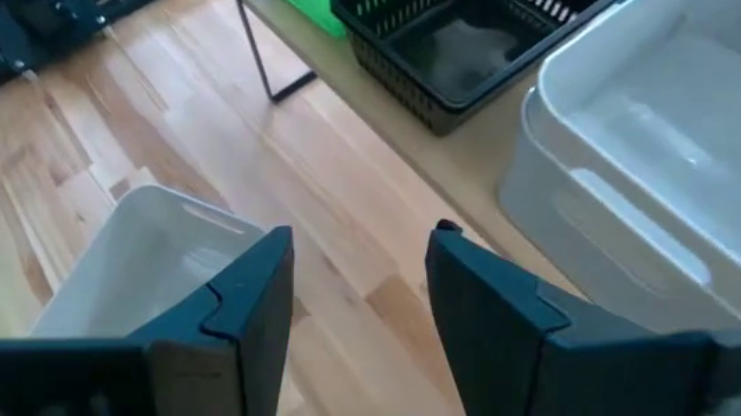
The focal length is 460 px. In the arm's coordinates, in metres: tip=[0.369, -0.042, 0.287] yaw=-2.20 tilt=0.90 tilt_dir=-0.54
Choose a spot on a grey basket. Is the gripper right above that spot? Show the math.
Grey basket: at (146, 265)
Spot straight below the gripper: (374, 377)
Offset right in the image ≈ -0.203 m
Offset up in the image ≈ 0.094 m
Image right, in the arm's axes = (cos(yaw), sin(yaw)) = (cos(-2.20), sin(-2.20)) = (-0.589, -0.808)
Image up, in the arm's axes = (-sin(yaw), cos(yaw)) = (0.808, -0.589)
Move = offset right × image right + offset up × image up = -0.203 × (-0.589, -0.808) + 0.094 × (0.808, -0.589) = (0.196, 0.109) m
Target = tip + move = (0.369, -0.042) + (0.196, 0.109) = (0.565, 0.067) m
Length of the move = √(0.196² + 0.109²) = 0.224 m
Lined up (within 0.02 m)? 0.224 ≥ 0.02, so no
